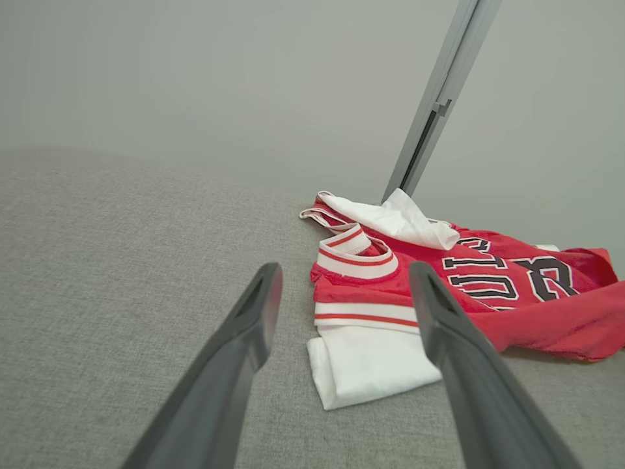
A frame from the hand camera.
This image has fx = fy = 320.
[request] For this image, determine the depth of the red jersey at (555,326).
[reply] 23.8 centimeters
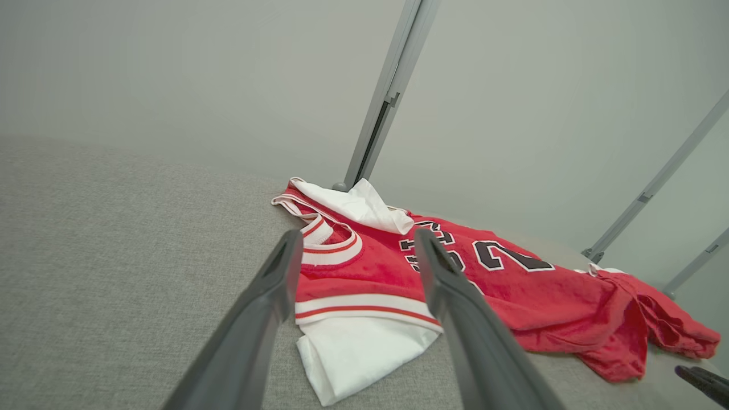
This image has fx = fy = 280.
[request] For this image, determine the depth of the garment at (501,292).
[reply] 29.0 centimeters
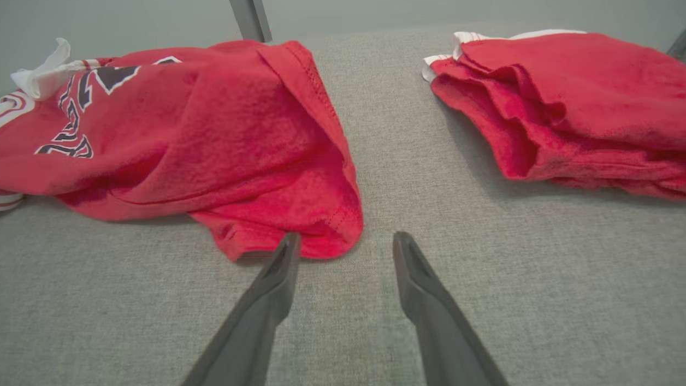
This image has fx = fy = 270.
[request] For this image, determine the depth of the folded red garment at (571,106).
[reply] 13.0 centimeters
